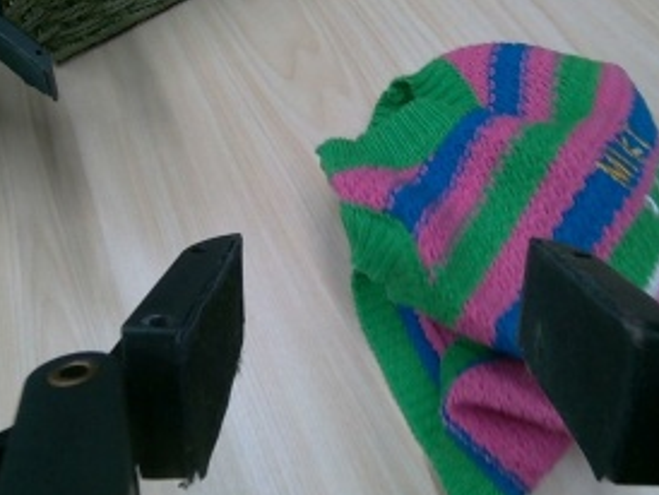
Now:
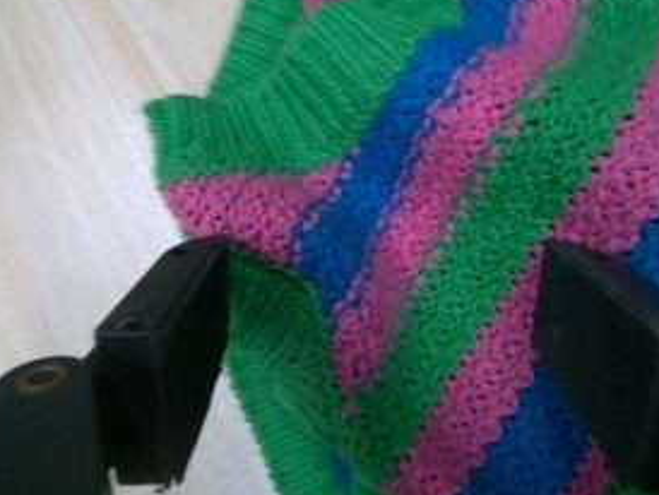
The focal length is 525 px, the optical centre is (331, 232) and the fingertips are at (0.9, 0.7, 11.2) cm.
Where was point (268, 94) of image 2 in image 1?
[382, 135]
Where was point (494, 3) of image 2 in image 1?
[507, 102]
